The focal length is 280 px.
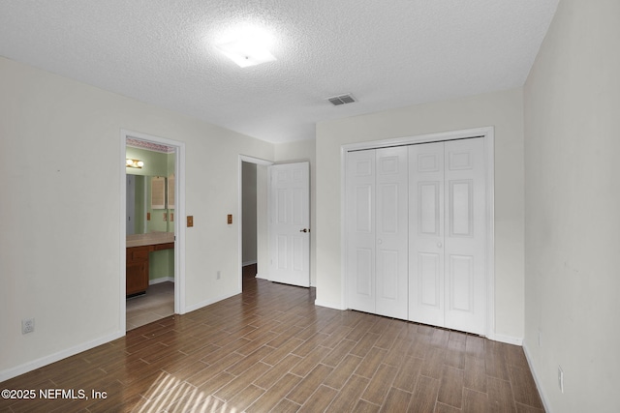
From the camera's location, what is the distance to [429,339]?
9.79 ft

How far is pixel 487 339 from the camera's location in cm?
293

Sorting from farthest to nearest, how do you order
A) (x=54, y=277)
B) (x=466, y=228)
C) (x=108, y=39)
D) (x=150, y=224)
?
(x=150, y=224)
(x=466, y=228)
(x=54, y=277)
(x=108, y=39)

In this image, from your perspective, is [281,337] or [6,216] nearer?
[6,216]

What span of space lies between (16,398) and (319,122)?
394 centimetres

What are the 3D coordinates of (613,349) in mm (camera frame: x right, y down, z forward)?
(1095, 517, 1024)

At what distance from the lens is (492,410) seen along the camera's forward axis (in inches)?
76.0

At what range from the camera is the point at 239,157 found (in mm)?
4590

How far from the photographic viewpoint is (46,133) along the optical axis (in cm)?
253

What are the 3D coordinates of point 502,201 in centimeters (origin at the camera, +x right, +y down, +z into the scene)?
(195, -5, 288)

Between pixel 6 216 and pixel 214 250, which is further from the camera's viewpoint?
pixel 214 250

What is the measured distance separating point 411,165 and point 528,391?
230cm

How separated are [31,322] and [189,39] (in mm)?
2684

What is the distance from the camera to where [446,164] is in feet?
10.5

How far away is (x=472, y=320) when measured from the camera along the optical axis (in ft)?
10.1

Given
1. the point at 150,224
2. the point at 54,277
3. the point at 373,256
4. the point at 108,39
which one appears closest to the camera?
the point at 108,39

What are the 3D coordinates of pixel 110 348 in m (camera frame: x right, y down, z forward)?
(-1.96, 1.40, 2.79)

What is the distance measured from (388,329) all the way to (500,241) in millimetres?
1513

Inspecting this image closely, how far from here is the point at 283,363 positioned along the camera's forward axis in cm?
253

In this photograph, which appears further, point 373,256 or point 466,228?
point 373,256

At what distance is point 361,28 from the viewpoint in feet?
6.38

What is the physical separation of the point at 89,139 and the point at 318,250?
114 inches

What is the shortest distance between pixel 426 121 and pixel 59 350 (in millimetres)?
4348
